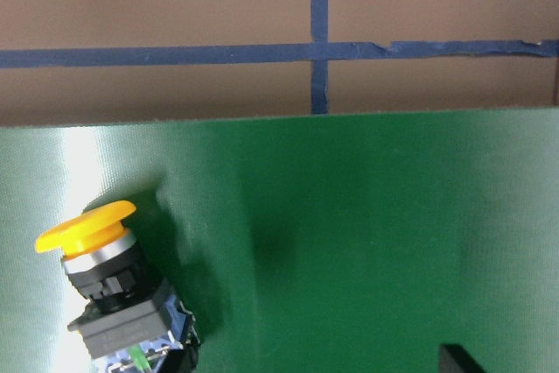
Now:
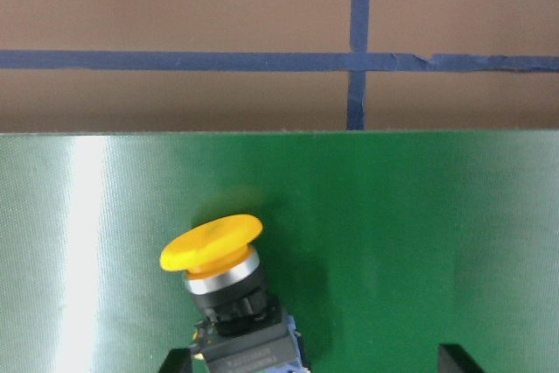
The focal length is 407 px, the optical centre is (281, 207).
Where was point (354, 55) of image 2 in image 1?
[316, 45]
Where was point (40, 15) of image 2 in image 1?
[14, 16]
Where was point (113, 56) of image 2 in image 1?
[84, 53]
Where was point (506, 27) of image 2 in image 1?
[462, 13]
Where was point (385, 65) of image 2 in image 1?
[346, 53]
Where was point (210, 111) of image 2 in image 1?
[179, 103]
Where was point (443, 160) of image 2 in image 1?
[390, 141]
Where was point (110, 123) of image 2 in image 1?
[84, 117]
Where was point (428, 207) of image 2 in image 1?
[379, 186]
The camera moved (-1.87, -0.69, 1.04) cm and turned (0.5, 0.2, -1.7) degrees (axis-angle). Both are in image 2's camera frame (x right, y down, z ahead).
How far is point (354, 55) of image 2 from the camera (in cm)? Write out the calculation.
In image 1: (316, 45)
Lens distortion: small
Corrected for the turn = (316, 45) rotated by (-0.5, -0.2, 1.7) degrees = (319, 50)
Disparity in x = 319 - 354 = -35 px
Pixels from centre = 319 - 281 = 38 px
Depth = (focal length · move right - pixels from centre · move ahead) / disparity = (407 · (-1.87) - 38 · 1.04) / (-35) = (-761.09 - 39.52) / (-35) = -800.61 / (-35) = 22.9 cm
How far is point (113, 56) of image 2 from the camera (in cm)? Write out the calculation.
In image 1: (84, 53)
Lens distortion: small
Corrected for the turn = (84, 53) rotated by (-0.5, -0.2, 1.7) degrees = (88, 51)
Disparity in x = 88 - 113 = -25 px
Pixels from centre = 88 - 281 = -193 px
Depth = (focal length · move right - pixels from centre · move ahead) / disparity = (407 · (-1.87) - (-193) · 1.04) / (-25) = (-761.09 - (-200.72)) / (-25) = -560.37 / (-25) = 22.4 cm
